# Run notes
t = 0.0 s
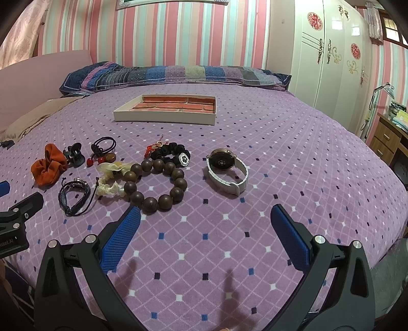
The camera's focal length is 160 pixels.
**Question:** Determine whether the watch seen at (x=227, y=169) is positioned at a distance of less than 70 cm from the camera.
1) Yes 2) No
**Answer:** 1)

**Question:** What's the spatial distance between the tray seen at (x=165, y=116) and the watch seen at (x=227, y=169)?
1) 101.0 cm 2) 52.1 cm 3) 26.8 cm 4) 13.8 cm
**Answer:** 3)

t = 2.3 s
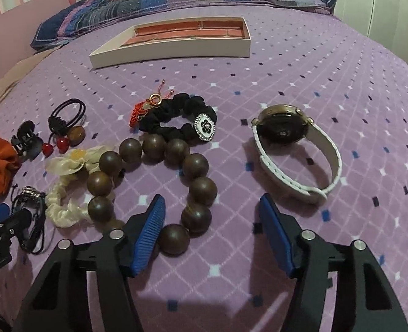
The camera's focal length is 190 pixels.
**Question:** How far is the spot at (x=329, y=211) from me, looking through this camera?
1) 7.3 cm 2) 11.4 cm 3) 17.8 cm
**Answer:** 2)

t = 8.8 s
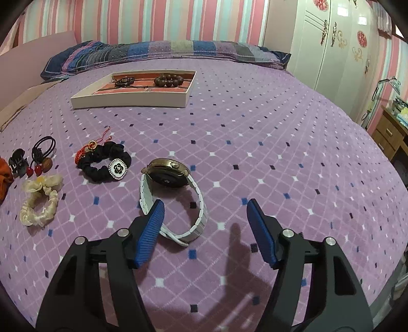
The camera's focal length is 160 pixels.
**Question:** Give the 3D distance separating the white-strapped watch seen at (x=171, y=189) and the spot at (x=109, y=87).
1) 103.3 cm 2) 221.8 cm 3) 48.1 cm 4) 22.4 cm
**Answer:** 3)

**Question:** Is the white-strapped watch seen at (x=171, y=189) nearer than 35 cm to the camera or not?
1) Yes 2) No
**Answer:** 1)

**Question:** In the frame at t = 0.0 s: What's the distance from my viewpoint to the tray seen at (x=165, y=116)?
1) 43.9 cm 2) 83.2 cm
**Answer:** 1)

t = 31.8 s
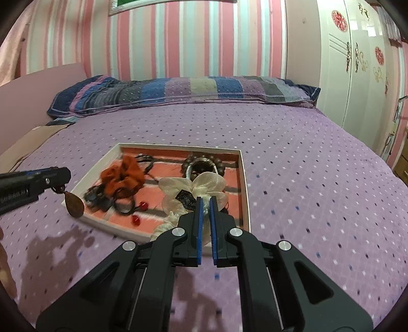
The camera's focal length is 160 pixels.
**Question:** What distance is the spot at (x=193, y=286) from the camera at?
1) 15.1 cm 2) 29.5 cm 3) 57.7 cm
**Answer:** 1)

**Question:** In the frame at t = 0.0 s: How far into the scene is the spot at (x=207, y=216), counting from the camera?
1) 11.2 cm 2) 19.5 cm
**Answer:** 2)

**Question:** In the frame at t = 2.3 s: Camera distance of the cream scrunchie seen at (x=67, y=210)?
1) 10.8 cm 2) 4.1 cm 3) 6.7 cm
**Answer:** 1)

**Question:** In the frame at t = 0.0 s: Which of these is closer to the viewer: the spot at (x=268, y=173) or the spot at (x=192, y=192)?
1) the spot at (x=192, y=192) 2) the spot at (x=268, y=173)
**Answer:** 1)

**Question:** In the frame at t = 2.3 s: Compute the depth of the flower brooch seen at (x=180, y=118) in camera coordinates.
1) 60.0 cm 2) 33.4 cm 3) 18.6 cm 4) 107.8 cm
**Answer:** 3)

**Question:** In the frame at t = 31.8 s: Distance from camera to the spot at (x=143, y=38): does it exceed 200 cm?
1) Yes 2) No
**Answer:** 2)

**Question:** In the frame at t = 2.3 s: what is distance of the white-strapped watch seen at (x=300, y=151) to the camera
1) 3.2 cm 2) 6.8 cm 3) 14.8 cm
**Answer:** 3)

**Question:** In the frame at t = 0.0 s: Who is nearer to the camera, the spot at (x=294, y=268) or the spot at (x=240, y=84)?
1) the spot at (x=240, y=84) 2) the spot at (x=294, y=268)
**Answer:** 2)

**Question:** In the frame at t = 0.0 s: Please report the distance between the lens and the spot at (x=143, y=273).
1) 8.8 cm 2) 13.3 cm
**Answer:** 2)

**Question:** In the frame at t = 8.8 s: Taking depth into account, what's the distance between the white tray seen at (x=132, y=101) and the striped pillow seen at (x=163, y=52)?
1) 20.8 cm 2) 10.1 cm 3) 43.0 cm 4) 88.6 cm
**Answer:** 4)

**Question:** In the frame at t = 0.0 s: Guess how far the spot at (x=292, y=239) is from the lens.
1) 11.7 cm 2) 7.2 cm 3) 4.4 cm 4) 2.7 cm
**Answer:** 2)

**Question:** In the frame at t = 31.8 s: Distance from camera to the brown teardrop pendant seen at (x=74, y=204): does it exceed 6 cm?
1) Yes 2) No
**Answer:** 1)

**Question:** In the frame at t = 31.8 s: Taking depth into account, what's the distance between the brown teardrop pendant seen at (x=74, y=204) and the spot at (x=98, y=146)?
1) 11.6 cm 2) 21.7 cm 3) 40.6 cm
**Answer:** 3)

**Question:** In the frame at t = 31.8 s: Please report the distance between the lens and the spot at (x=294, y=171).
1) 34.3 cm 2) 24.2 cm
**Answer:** 1)

